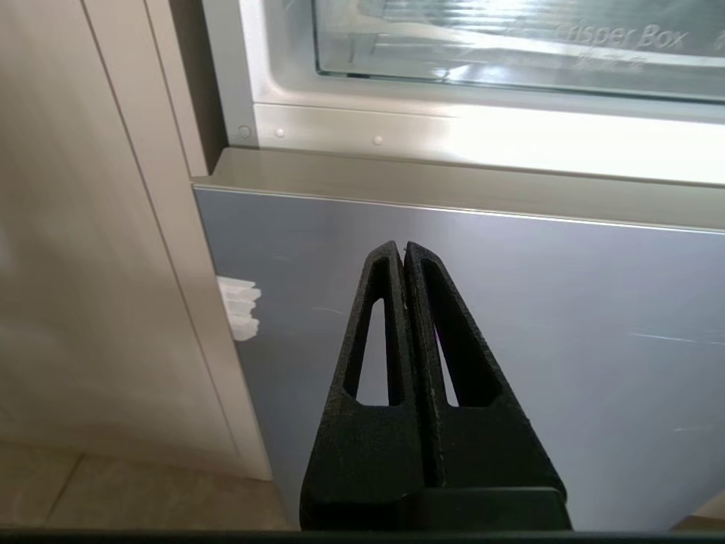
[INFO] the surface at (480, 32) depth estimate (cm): 37.5
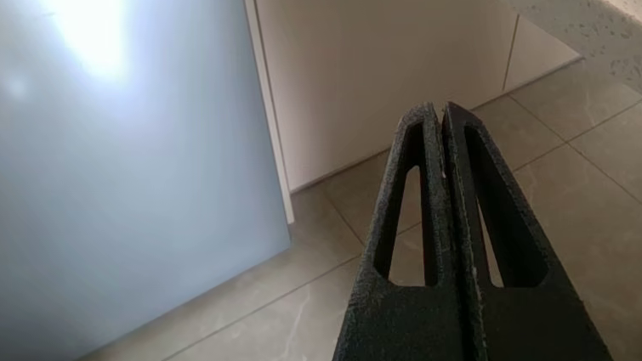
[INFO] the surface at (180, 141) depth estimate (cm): 82.9
